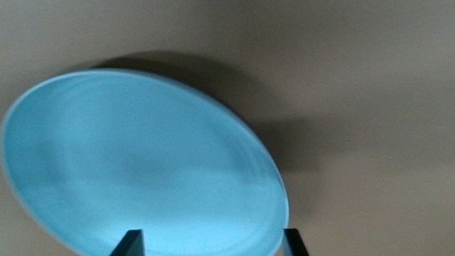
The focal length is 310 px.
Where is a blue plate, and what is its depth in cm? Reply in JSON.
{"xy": [109, 152], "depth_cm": 23.0}
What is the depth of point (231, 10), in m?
0.165
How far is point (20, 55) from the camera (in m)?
0.199
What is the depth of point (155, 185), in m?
0.241
